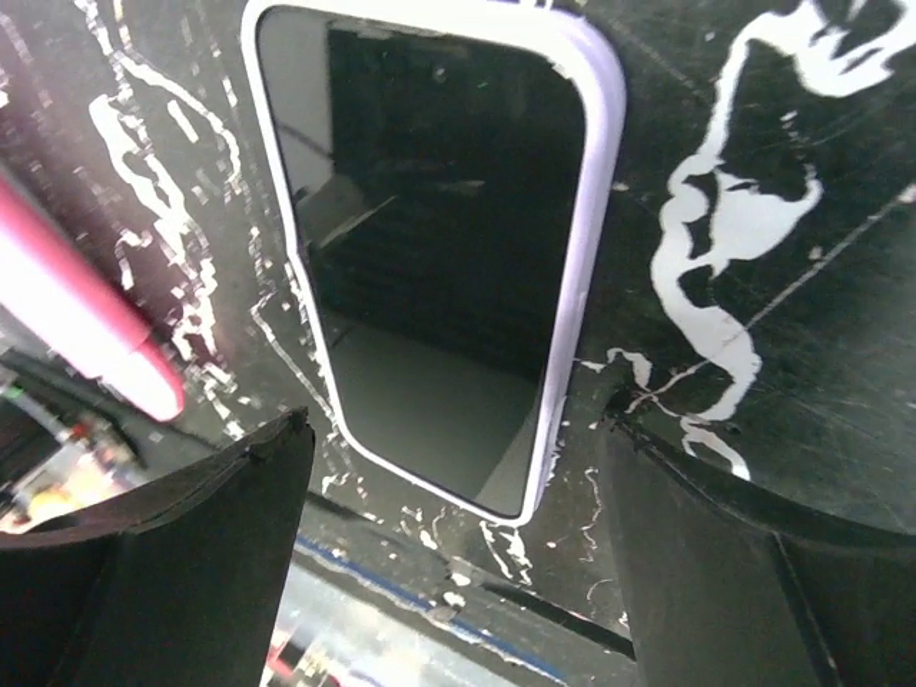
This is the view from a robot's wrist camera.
* **fingertips to the phone along approach axis:** 0.023 meters.
